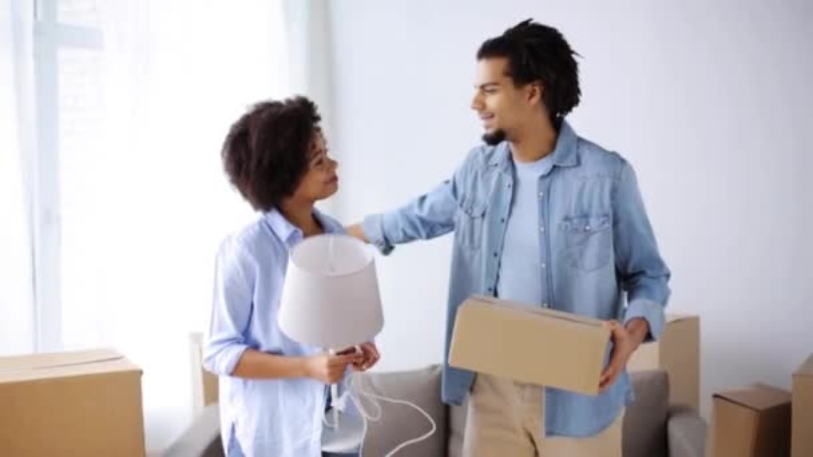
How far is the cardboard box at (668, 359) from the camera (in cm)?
246.3
